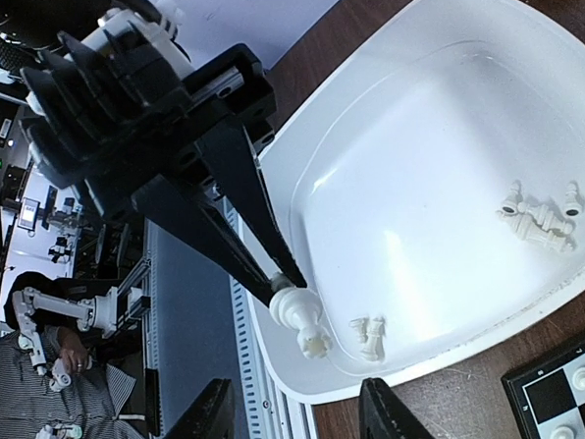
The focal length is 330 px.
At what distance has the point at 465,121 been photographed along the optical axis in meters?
0.276

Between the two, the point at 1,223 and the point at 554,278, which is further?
the point at 1,223

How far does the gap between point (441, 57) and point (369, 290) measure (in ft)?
0.822

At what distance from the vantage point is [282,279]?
0.479 feet

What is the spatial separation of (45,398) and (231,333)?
28.32 inches

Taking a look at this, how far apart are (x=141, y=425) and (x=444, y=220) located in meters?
0.915

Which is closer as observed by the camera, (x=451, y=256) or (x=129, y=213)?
(x=129, y=213)

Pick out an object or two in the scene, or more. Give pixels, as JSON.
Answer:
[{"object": "striped shirt", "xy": [12, 378]}]

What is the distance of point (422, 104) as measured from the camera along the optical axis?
1.039ft

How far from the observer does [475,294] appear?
0.236 meters

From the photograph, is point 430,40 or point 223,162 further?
point 430,40

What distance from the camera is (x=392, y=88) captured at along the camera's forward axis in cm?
32.5

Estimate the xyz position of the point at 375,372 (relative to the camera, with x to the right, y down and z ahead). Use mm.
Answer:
(75, 139, 274)

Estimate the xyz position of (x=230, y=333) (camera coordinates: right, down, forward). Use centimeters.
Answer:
(-9.4, 17.1, 47.7)

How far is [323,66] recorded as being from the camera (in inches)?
18.36

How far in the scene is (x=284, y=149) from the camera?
1.249 ft

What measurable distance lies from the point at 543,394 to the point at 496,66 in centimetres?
28.5

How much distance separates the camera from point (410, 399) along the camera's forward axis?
0.836 ft
